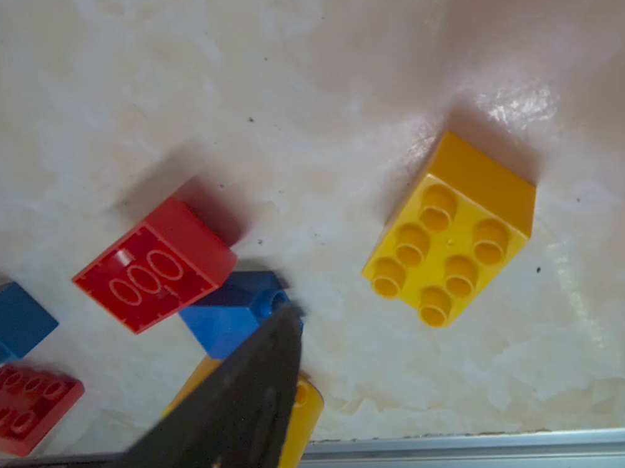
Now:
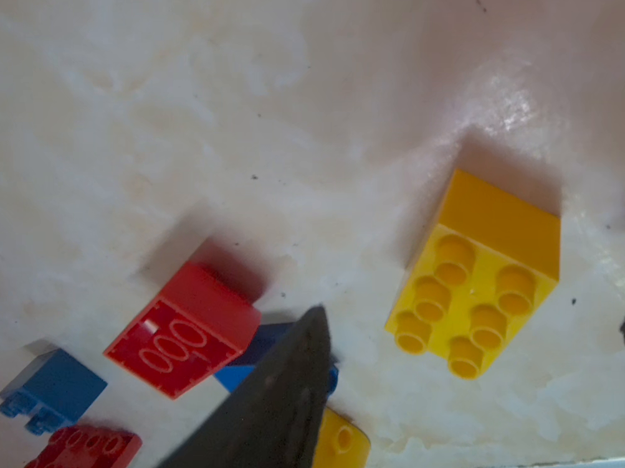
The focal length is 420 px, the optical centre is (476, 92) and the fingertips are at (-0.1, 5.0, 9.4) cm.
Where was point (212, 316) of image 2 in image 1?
[192, 249]
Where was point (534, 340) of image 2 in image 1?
[497, 305]
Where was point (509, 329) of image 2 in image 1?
[480, 279]
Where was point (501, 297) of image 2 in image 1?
[476, 247]
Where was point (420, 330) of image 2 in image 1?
[397, 275]
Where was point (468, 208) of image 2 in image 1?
[455, 163]
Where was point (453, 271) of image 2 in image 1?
[436, 218]
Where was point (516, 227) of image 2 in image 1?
[497, 186]
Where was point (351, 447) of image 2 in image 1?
[305, 403]
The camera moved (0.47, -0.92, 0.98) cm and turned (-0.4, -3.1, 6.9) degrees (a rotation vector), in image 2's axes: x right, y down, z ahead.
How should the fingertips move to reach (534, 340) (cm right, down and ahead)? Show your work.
In image 1: (497, 305)
Lens distortion: small
Corrected for the turn = (497, 305) rotated by (0.4, 3.1, -6.9) degrees = (545, 297)
Parallax in y = 297 − 340 = -43 px
Pixels from centre = 297 − 92 = 205 px
Depth = (focal length × move down − pixels from centre × move ahead) ÷ parallax = (420 × (-0.92) − 205 × 0.98) ÷ (-43) = (-386.4 − 200.9) ÷ (-43) = -587.3 ÷ (-43) = 13.7 cm
Right of the camera ≈ 1.9 cm
Down from the camera ≈ 7.6 cm
Offset = (right, down, depth) − fingertips = (1.9, 7.6, 13.7) − (-0.1, 5.0, 9.4) = (2.0, 2.6, 4.3) cm
Between the fingers? no
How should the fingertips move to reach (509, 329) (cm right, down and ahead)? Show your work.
In image 1: (480, 279)
Lens distortion: small
Corrected for the turn = (480, 279) rotated by (0.4, 3.1, -6.9) degrees = (525, 273)
Parallax in y = 273 − 329 = -56 px
Pixels from centre = 273 − 92 = 181 px
Depth = (focal length × move down − pixels from centre × move ahead) ÷ parallax = (420 × (-0.92) − 181 × 0.98) ÷ (-56) = (-386.4 − 177.38) ÷ (-56) = -563.78 ÷ (-56) = 10.1 cm
Right of the camera ≈ 0.8 cm
Down from the camera ≈ 5.4 cm
Offset = (right, down, depth) − fingertips = (0.8, 5.4, 10.1) − (-0.1, 5.0, 9.4) = (0.9, 0.4, 0.7) cm
Between the fingers? yes
